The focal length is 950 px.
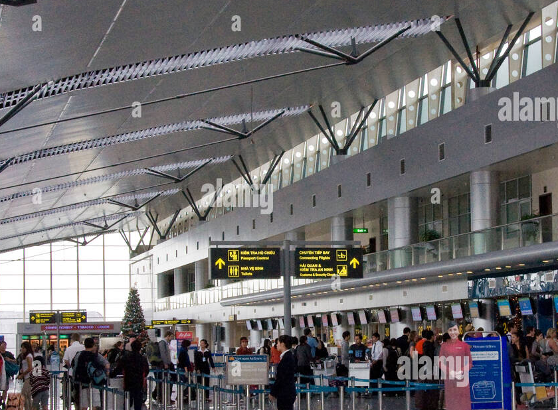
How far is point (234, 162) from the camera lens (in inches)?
1792

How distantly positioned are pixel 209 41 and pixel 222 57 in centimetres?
250

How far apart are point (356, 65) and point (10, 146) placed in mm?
10646

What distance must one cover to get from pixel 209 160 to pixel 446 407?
105ft

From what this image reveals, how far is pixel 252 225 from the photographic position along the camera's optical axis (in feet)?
166

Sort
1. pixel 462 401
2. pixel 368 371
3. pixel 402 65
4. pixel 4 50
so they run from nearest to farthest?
pixel 462 401 < pixel 4 50 < pixel 368 371 < pixel 402 65

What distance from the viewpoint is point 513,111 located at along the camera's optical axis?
90.0 ft

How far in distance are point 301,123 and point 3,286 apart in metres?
41.6

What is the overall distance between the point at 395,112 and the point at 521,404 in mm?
17291

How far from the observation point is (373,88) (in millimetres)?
33882

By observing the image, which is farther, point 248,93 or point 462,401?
point 248,93

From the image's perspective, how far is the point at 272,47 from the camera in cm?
2393

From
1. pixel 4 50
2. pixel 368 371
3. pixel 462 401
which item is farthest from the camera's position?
pixel 368 371

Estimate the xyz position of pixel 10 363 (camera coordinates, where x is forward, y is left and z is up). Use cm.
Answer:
(2553, 732, -432)

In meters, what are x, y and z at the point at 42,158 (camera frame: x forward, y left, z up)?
(32.07, 8.07, 1.60)

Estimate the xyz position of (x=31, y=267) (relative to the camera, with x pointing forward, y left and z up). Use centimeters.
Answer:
(7337, 1935, -490)

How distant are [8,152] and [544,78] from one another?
1584 cm

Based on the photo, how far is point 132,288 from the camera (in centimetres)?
6363

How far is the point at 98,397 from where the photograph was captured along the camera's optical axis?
16.7m

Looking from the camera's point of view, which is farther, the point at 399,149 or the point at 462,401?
the point at 399,149

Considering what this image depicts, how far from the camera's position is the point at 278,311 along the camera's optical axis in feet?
162

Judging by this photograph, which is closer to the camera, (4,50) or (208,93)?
(4,50)

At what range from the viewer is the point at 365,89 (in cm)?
3368
